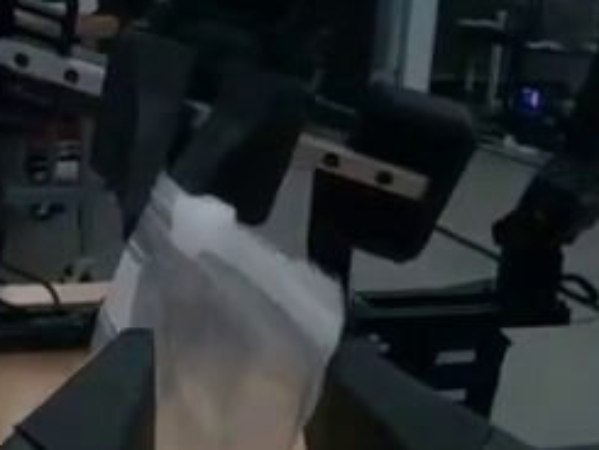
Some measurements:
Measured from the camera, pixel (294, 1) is 11.3 inches away.
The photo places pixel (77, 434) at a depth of 2.8 inches.
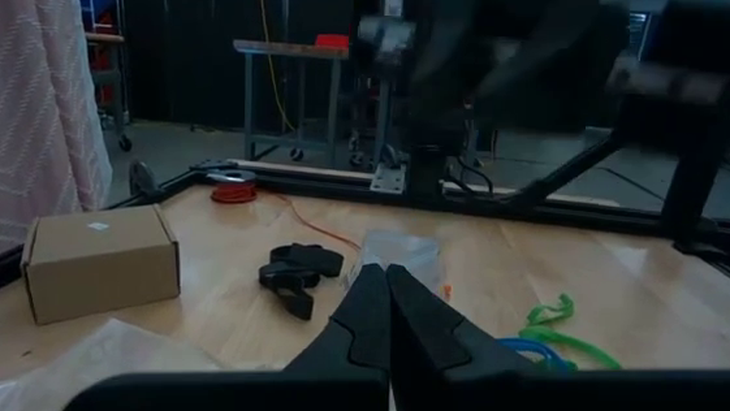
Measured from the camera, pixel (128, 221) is 14.7 inches away.
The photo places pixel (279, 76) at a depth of 144.0 inches.
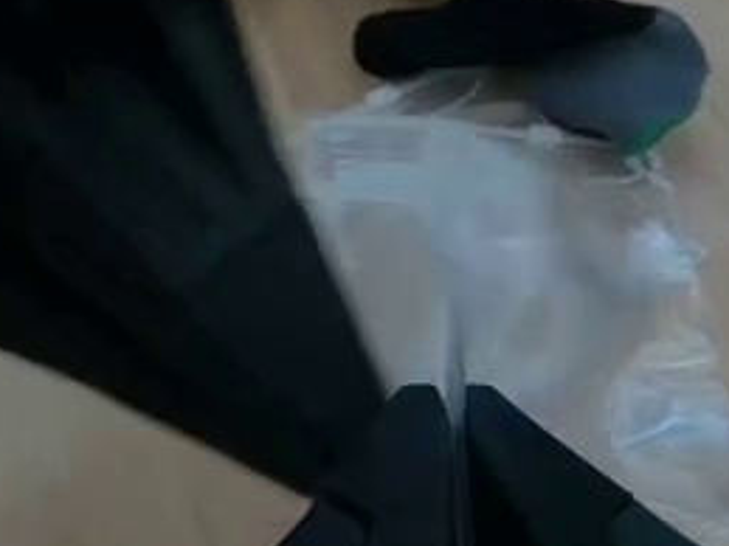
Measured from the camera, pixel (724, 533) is 12.4 inches away.
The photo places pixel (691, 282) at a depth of 14.9 inches.
